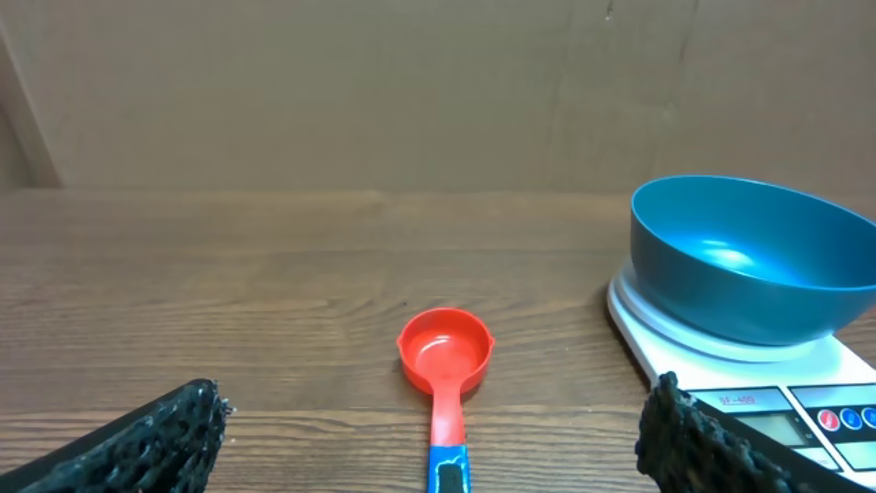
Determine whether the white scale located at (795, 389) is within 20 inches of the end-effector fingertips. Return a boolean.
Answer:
True
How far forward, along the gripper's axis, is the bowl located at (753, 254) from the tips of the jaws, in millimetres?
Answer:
268 millimetres.
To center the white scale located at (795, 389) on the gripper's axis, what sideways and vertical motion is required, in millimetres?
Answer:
Right 234 millimetres, down 138 millimetres.
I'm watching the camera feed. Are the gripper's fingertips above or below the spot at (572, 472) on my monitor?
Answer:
Above.
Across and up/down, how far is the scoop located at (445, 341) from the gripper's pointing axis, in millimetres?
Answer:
Right 5 millimetres, down 137 millimetres.
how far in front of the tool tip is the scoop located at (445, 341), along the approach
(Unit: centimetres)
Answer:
19.6 centimetres.
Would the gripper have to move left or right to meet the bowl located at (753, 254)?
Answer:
Right.
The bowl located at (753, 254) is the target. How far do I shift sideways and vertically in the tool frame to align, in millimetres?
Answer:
Right 270 millimetres, down 100 millimetres.
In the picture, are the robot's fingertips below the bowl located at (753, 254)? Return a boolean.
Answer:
True.
